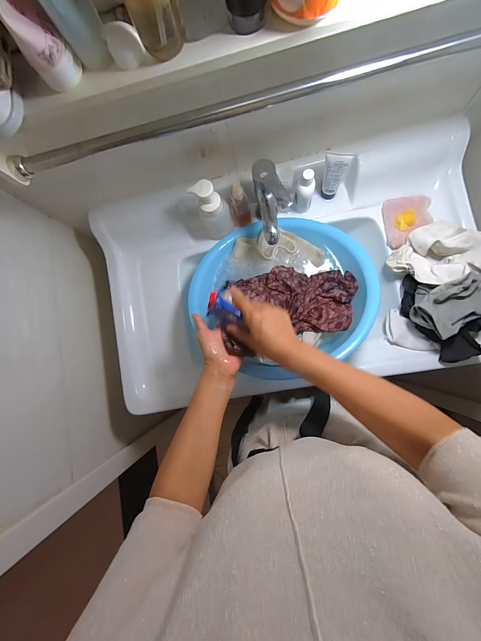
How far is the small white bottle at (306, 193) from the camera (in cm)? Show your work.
Edge pixels: (311, 168), (298, 212)
True span ≈ 9.8 cm
Apparent span = √((311 − 298)² + (212 − 168)²) = 46 px
Focal length ≈ 260 px
Depth = focal length × true span ÷ apparent span = 260 × 9.8 ÷ 46 = 55.4 cm
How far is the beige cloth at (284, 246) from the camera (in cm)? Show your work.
Edge pixels: (233, 246), (324, 253)
True span ≈ 20.9 cm
Apparent span = √((324 − 233)² + (253 − 246)²) = 91 px
Depth = focal length × true span ÷ apparent span = 260 × 20.9 ÷ 91 = 59.7 cm
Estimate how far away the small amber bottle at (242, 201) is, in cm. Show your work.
Edge pixels: (234, 182), (245, 225)
True span ≈ 9.4 cm
Apparent span = √((245 − 234)² + (225 − 182)²) = 44 px
Depth = focal length × true span ÷ apparent span = 260 × 9.4 ÷ 44 = 55.5 cm
